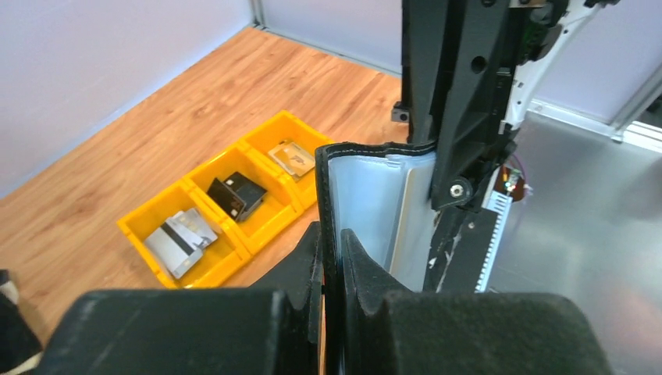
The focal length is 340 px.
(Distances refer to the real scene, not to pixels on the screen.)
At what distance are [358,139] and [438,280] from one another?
13.50 inches

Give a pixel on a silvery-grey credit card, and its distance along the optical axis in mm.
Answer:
[184,235], 569 mm

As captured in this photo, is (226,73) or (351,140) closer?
(351,140)

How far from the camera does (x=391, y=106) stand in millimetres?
805

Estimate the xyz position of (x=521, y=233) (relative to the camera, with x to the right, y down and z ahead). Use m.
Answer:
(0.336, 0.077, 0.608)

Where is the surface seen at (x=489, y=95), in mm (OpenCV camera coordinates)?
(89, -56, 195)

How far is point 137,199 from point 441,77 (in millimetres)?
639

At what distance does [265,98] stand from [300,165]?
241 mm

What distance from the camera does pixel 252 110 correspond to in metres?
0.794

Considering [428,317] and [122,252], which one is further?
[122,252]

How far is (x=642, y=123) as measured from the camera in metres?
0.762

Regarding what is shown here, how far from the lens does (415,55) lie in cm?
18.9

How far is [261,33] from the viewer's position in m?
0.989

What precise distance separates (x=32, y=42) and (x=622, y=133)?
120.2cm

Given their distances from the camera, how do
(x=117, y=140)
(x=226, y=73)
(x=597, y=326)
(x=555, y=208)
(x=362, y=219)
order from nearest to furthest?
(x=362, y=219) < (x=597, y=326) < (x=555, y=208) < (x=117, y=140) < (x=226, y=73)

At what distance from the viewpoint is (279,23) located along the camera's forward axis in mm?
1051

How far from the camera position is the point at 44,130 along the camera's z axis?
0.661 m

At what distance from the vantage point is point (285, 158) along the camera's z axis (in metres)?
0.690
